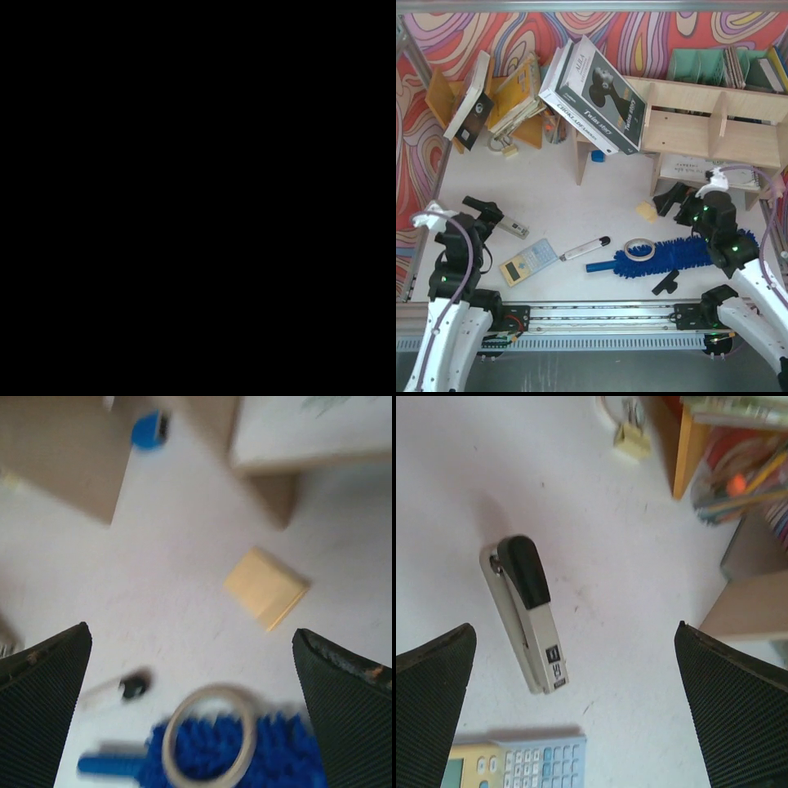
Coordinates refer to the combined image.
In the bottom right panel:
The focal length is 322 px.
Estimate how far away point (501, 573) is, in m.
0.303
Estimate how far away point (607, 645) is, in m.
0.377
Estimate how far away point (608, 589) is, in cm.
39.4
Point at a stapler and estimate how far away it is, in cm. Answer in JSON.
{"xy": [527, 611], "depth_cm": 27.5}
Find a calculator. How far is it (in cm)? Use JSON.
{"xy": [517, 764], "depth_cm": 27.8}
